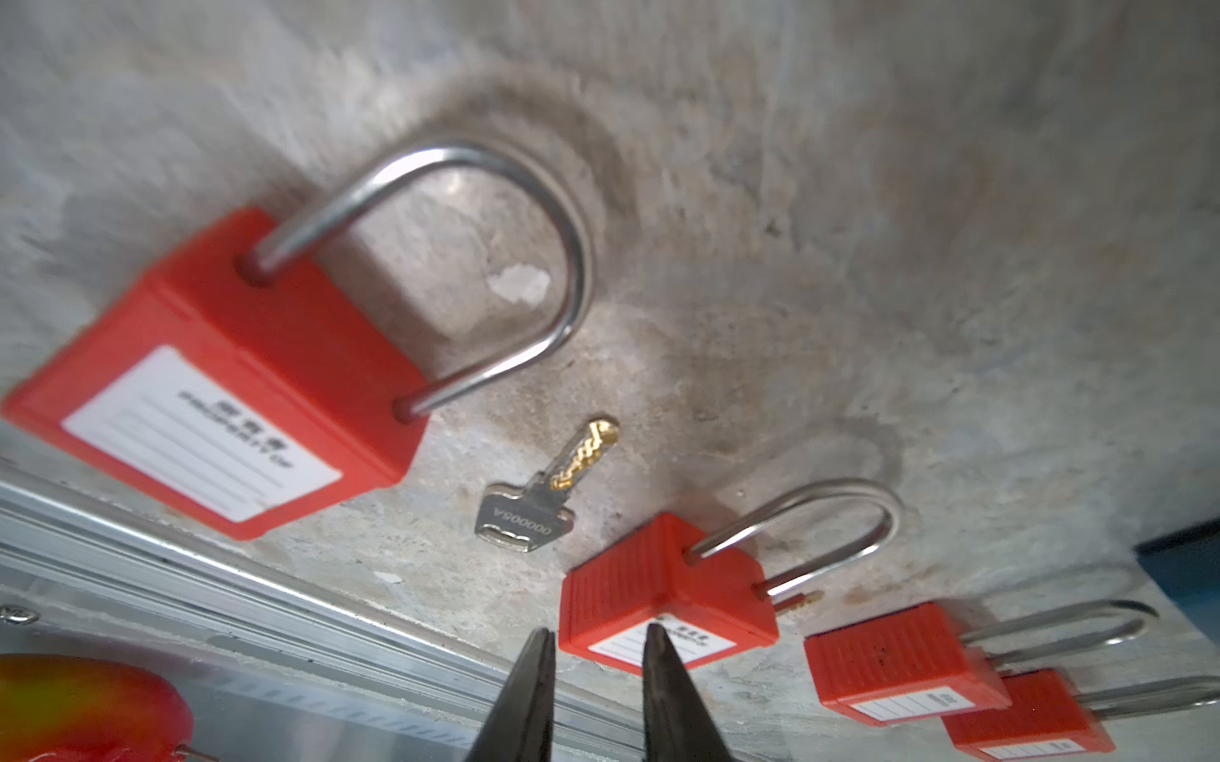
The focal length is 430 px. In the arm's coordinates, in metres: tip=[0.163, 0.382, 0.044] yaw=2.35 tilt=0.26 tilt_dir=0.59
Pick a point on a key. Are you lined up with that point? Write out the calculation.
Key: at (523, 519)
Going straight down, the gripper lands at: (588, 534)
Error right in the image ≈ -0.017 m
Error up in the image ≈ 0.007 m
Image right, in the arm's axes = (cos(yaw), sin(yaw)) = (cos(2.35), sin(2.35)) = (-0.703, 0.711)
Image up, in the arm's axes = (-sin(yaw), cos(yaw)) = (-0.711, -0.703)
Move = error right × image right + error up × image up = -0.017 × (-0.703, 0.711) + 0.007 × (-0.711, -0.703) = (0.007, -0.017) m
Goal = tip + move = (0.163, 0.382) + (0.007, -0.017) = (0.170, 0.365) m
Length of the move = √(0.007² + (-0.017)²) = 0.018 m
Lined up (within 0.02 m)? 0.018 < 0.02, so yes
